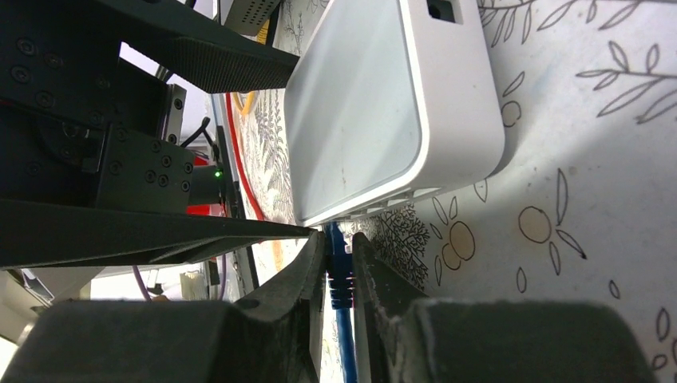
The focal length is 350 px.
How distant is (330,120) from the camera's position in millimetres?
115

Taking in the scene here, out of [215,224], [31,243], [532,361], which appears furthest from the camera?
[215,224]

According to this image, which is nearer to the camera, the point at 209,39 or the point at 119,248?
the point at 119,248

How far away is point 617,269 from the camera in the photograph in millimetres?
64

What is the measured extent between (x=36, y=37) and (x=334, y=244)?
0.428ft

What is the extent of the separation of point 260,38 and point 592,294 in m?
0.257

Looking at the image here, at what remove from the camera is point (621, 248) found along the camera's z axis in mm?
63

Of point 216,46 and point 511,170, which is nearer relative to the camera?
point 511,170

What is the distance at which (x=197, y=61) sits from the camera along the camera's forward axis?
15.5 cm

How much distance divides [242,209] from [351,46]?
15.55 inches

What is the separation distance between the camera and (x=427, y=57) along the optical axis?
7.4 cm

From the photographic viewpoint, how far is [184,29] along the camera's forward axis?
13.8 cm

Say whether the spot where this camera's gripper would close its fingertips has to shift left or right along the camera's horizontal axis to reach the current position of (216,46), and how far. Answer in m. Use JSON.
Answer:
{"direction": "left", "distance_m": 0.051}

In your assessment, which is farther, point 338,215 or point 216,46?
point 216,46

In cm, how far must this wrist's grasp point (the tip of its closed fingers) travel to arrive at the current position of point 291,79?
7.4

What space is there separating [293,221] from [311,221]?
0.117m

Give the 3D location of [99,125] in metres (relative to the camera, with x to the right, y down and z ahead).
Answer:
(-0.101, -0.029, 0.142)

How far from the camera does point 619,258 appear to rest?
0.208 ft

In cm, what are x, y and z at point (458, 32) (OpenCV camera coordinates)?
(2.7, -3.7, 7.8)

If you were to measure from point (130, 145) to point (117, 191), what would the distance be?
0.070 feet

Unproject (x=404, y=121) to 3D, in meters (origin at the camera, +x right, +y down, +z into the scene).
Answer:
(0.014, -0.016, 0.076)

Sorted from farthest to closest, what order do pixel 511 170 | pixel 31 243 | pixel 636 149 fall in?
pixel 31 243, pixel 511 170, pixel 636 149

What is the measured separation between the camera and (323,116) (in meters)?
0.120

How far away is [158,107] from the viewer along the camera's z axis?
0.600ft

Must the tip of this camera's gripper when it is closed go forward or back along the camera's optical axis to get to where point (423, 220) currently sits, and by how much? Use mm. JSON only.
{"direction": "back", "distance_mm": 34}

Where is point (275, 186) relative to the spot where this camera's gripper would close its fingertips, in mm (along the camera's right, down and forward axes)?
(-54, -26, 139)

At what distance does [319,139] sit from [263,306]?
2.72 inches
